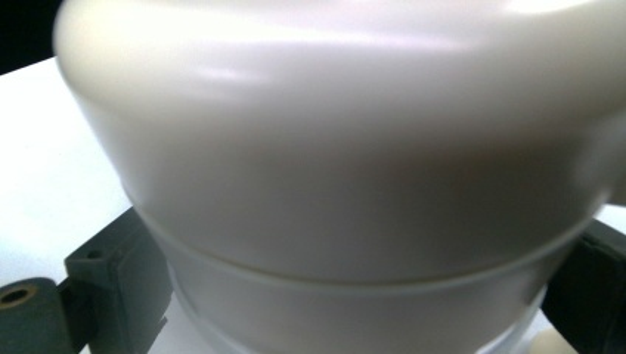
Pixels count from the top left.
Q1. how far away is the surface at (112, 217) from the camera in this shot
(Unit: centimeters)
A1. 16.8

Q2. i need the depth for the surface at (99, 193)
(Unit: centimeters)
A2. 18.2

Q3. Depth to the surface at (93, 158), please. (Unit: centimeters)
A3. 20.7

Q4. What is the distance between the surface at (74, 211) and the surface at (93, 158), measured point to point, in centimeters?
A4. 4.8

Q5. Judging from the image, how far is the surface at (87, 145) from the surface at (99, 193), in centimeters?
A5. 5.8

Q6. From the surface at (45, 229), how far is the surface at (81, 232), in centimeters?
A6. 2.1

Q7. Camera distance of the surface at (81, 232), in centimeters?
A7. 16.2

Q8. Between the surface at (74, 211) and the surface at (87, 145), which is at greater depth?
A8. surface at (87, 145)

